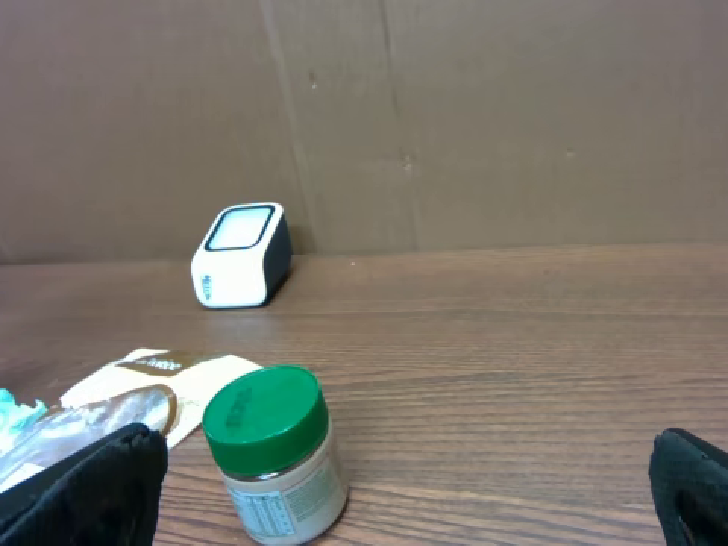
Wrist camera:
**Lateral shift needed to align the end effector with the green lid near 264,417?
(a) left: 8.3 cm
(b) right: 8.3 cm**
a

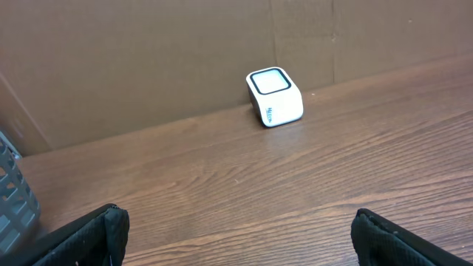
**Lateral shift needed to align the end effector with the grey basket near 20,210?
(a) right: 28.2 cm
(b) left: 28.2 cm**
b

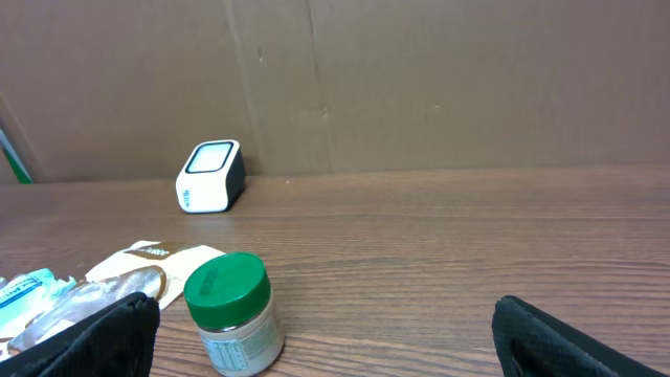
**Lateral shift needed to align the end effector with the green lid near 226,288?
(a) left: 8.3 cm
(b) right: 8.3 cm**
a

